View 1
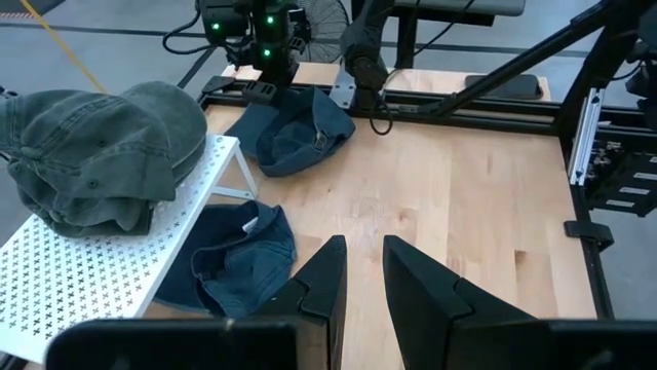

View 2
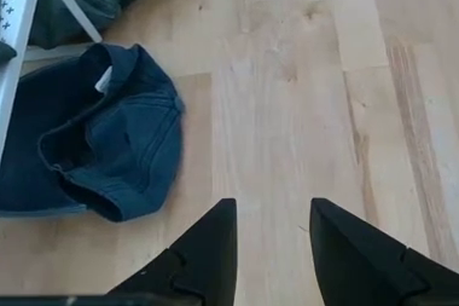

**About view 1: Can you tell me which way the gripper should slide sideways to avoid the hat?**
right

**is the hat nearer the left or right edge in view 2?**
left

